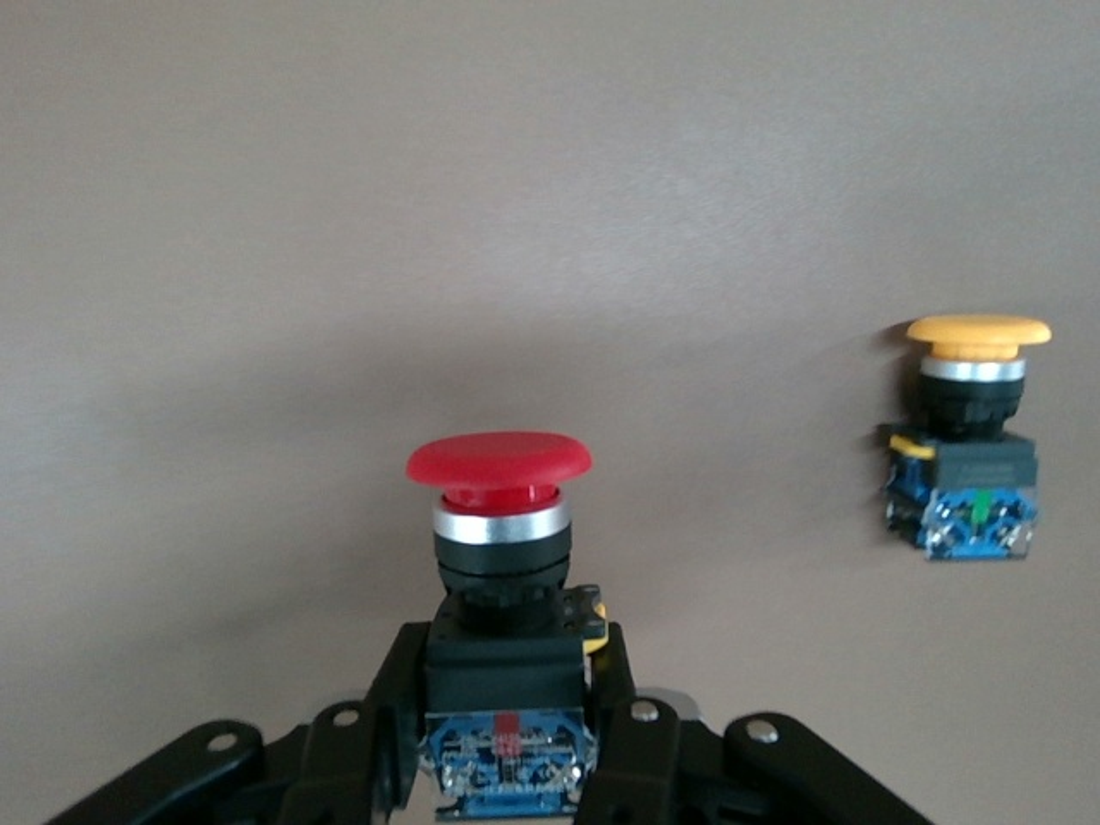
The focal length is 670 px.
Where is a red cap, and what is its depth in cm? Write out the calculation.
Location: (499, 463)
Edges: (406, 473), (581, 473)
Span in the image = 581 − 406 = 175 px
Physical span ≈ 3.7 cm
Depth = focal length × physical span ÷ span in the image = 670 × 3.7 ÷ 175 = 14.2 cm
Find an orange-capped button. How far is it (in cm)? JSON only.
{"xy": [966, 439], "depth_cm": 20.8}
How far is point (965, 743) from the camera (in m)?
0.253
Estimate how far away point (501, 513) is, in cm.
13.4
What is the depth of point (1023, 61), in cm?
21.3
